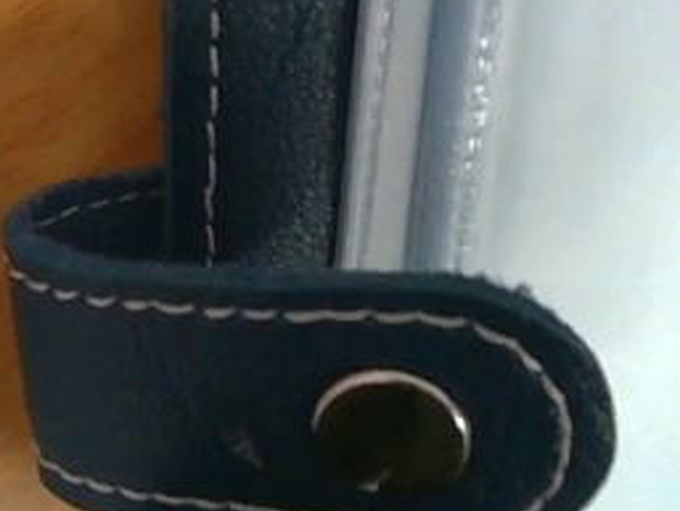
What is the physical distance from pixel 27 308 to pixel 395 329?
0.024 m

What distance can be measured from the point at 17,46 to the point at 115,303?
0.078ft

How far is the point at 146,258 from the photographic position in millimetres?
82

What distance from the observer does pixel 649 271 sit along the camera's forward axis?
0.087 m

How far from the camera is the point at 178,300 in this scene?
6.5cm

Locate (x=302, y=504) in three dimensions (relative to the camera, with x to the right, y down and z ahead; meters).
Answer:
(-0.002, 0.016, 0.070)

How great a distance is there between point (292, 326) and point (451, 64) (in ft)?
0.076

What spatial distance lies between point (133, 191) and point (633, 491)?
0.054 meters

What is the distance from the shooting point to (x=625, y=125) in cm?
7.9

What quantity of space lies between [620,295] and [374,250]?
0.85 inches

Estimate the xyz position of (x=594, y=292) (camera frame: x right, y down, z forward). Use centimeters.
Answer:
(2.1, 0.3, 8.6)

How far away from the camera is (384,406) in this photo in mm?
66

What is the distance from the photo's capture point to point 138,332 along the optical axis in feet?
0.217

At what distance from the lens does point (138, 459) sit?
0.232 ft

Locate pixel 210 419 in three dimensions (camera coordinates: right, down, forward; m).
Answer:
(-0.008, 0.010, 0.068)

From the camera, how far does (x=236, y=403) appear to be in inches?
2.65

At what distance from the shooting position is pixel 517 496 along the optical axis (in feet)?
0.222
